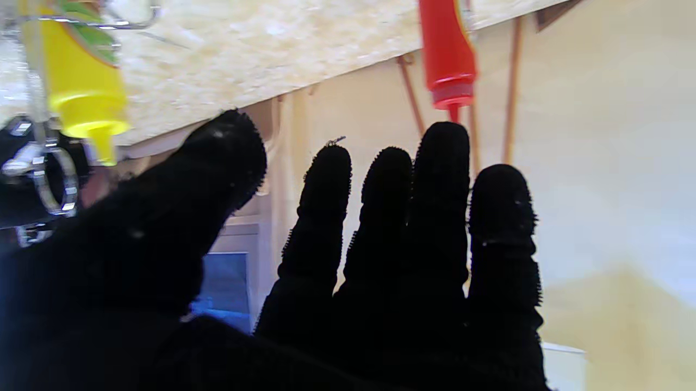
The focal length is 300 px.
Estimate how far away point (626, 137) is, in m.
0.360
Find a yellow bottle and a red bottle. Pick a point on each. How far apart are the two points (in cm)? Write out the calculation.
Yellow bottle: pixel (82, 81), depth ≈ 19.0 cm
Red bottle: pixel (446, 54), depth ≈ 25.8 cm
Gap across the image ≈ 26.4 cm
Depth gap = 25.8 - 19.0 = 6.8 cm
Straight-line distance = √(gap across the image² + depth gap²) = √(26.4² + 6.8²) = 27.3 cm
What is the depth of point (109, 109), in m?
0.203
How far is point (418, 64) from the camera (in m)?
0.482
